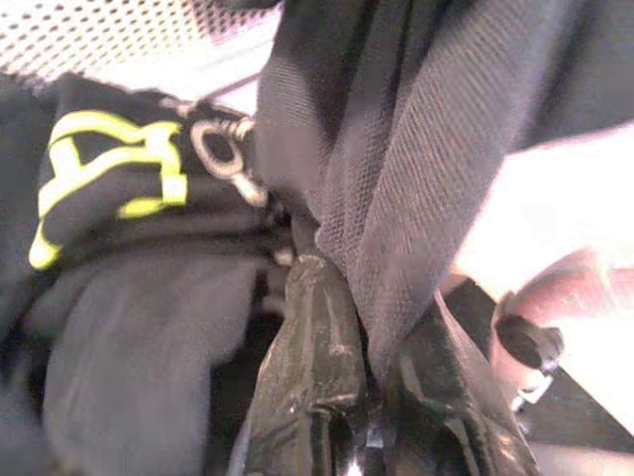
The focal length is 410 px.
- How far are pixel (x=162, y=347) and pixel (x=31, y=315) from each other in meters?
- 0.047 m.
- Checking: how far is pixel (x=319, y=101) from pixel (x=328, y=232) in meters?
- 0.027 m.
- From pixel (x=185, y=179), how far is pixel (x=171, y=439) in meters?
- 0.069 m.
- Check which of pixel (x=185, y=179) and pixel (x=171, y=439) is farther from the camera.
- Pixel (x=185, y=179).
